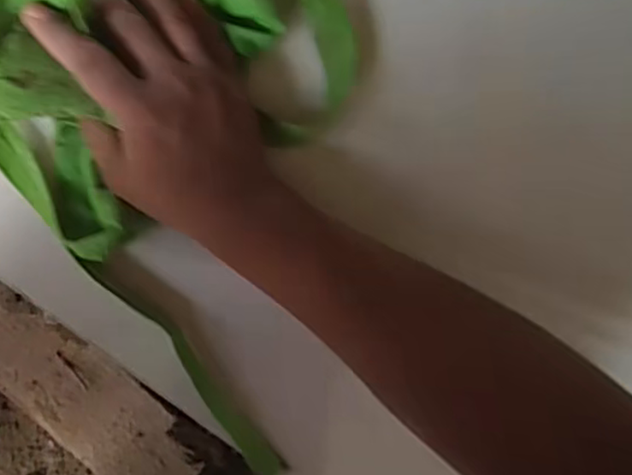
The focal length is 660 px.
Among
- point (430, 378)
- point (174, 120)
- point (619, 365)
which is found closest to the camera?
point (174, 120)

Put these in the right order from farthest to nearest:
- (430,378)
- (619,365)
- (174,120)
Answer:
1. (619,365)
2. (430,378)
3. (174,120)

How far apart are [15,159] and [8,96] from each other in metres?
0.061

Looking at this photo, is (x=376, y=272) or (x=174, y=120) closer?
(x=174, y=120)

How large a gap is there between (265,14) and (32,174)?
16.5 cm

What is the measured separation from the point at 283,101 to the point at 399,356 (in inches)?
6.06

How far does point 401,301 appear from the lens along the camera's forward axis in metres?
0.363

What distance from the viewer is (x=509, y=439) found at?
1.151ft

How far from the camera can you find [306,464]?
0.632 m

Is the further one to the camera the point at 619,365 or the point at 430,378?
the point at 619,365

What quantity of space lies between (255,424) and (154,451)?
85 mm

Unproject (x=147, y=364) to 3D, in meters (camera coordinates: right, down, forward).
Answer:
(-0.105, 0.076, 0.412)

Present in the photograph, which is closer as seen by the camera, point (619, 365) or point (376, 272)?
point (376, 272)

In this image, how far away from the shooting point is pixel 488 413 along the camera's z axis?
35.6 centimetres

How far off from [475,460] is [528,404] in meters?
0.035

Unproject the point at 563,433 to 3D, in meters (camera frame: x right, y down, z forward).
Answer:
(0.101, 0.080, 0.345)

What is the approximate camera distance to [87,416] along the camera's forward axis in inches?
18.13

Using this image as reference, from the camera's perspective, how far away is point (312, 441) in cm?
63.3

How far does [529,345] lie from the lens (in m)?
0.359

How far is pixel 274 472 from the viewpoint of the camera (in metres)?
0.443

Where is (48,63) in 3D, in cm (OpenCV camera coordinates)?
(-13.9, -9.0, 31.7)

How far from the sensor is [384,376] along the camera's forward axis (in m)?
0.357

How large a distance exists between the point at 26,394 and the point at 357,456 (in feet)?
0.969
